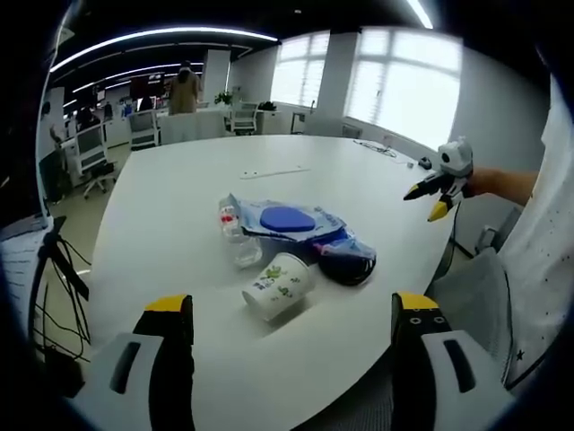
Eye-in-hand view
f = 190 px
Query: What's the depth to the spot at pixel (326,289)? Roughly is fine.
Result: Close to 29 cm.
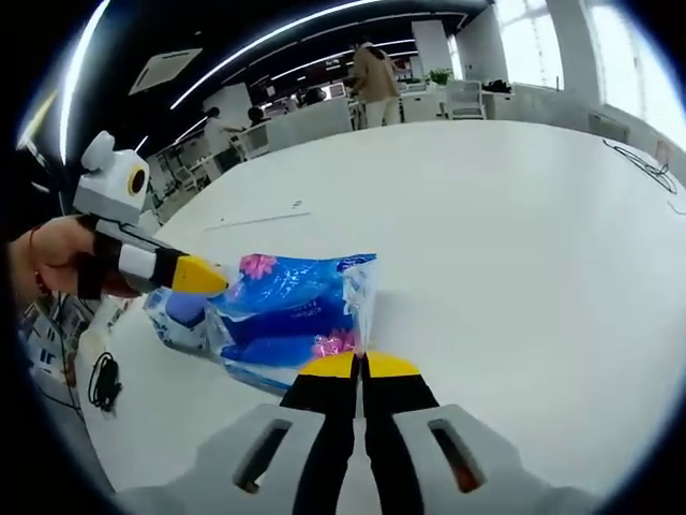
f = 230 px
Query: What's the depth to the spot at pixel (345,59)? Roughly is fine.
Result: Close to 231 cm.
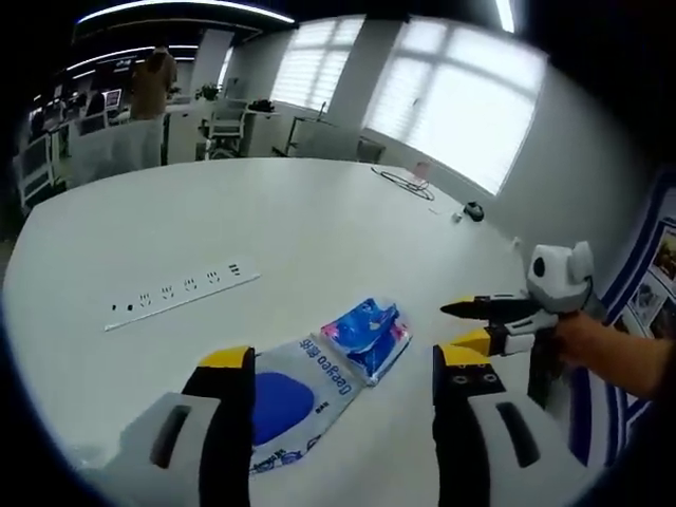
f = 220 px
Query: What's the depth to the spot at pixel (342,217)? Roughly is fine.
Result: Close to 63 cm.
